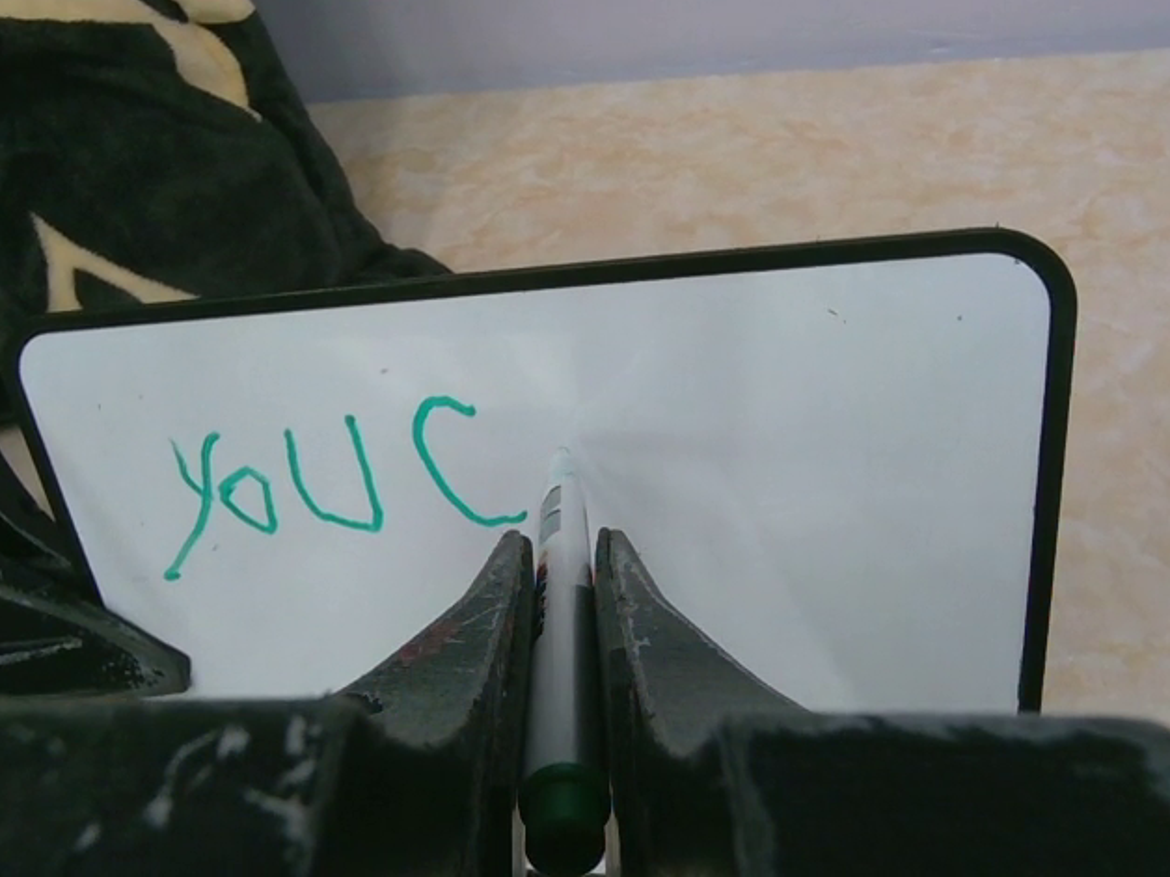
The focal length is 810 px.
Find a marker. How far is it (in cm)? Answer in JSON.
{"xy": [561, 801], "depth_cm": 8.4}
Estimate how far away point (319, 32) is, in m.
0.600
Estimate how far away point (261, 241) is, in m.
0.430
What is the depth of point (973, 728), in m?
0.035
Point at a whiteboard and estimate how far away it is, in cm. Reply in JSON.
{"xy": [803, 397], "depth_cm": 20.5}
